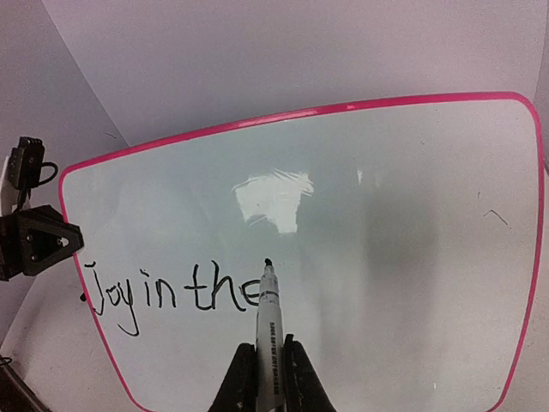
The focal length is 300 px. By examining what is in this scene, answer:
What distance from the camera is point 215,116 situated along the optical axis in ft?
2.51

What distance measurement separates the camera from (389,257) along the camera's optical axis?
198 mm

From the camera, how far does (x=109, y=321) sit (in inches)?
10.51

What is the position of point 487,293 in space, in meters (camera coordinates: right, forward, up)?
(0.176, 0.186, -0.068)

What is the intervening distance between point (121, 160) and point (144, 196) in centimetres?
3.7

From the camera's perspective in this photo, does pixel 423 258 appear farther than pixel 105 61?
No

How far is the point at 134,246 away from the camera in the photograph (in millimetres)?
240

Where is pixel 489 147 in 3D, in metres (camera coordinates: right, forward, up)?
(0.157, 0.167, 0.043)

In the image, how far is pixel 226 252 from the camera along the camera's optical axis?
22.2 centimetres

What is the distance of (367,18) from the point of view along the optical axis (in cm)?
46.0

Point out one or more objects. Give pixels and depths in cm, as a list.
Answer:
- black-tipped marker (268, 318): 10.6 cm

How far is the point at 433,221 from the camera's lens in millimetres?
187

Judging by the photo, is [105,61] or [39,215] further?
[105,61]

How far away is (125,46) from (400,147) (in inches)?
29.90

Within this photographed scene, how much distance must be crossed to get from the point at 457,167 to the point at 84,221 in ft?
1.05

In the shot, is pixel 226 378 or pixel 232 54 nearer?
pixel 226 378

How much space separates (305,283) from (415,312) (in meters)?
0.09

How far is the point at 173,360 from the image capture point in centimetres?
25.6
